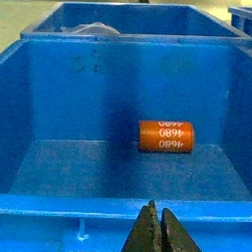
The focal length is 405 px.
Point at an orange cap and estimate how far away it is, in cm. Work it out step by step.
Position in the image: (167, 137)
Edge pixels: (138, 136), (193, 137)
Apparent size = √((193 − 138)² + (137 − 136)²) = 55 px
Physical size ≈ 7.9 cm
Depth = focal length × physical size / apparent size = 405 × 7.9 / 55 = 58.2 cm
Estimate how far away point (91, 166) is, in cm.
56.4
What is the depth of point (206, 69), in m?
0.590
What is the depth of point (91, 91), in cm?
59.9
